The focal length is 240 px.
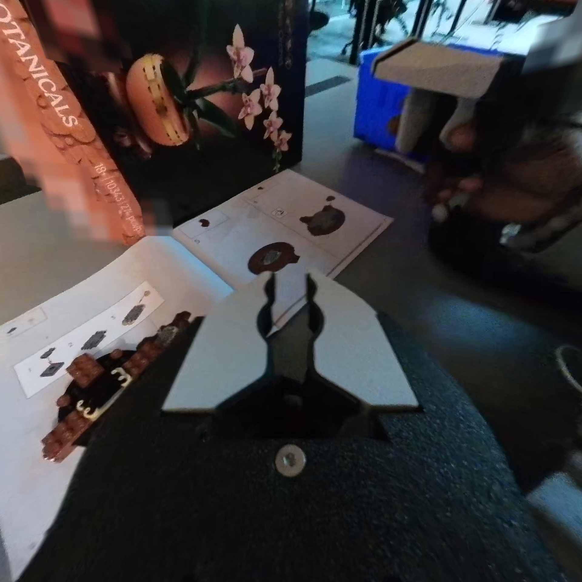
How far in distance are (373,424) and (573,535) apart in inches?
7.35

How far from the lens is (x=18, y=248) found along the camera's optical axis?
0.859 ft

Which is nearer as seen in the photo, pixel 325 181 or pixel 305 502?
pixel 305 502

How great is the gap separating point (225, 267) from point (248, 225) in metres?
0.07

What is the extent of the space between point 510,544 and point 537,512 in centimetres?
17.2

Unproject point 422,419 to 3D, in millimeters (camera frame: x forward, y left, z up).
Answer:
(60, -33, -32)

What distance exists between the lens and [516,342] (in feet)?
0.67

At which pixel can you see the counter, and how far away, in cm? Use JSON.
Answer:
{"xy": [441, 330], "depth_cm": 21.1}

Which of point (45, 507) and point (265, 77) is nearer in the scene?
point (45, 507)

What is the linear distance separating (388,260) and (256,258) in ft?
0.46

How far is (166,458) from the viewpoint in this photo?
5.4 centimetres

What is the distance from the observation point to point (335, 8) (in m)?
3.76

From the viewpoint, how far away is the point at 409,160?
37.1 cm

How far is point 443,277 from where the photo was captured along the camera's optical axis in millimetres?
245

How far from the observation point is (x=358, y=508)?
0.04m

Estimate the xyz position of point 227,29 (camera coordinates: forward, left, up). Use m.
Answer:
(0.207, 0.054, 0.222)

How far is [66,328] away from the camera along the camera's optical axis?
0.686 feet

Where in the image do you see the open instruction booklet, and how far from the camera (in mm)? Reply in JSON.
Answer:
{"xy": [201, 261], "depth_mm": 254}

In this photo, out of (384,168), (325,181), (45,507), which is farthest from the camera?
(384,168)
